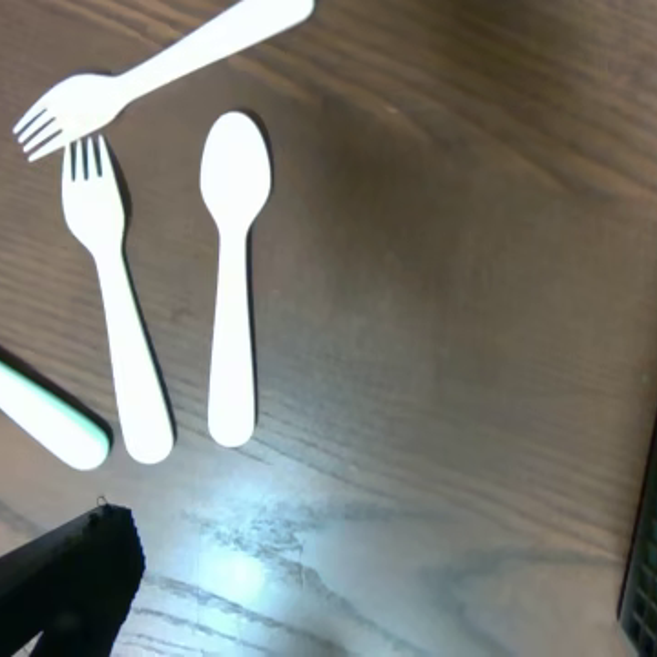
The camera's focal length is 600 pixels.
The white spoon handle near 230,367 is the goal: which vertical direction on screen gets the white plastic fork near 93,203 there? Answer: down
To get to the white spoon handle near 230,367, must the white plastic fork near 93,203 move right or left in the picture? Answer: right
